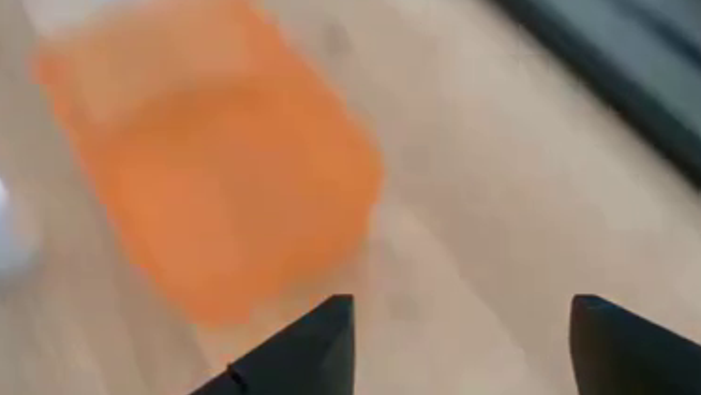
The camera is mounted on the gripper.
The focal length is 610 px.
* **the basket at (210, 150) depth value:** 15.4 inches.
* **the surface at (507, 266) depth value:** 13.4 inches.
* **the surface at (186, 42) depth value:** 17.6 inches.
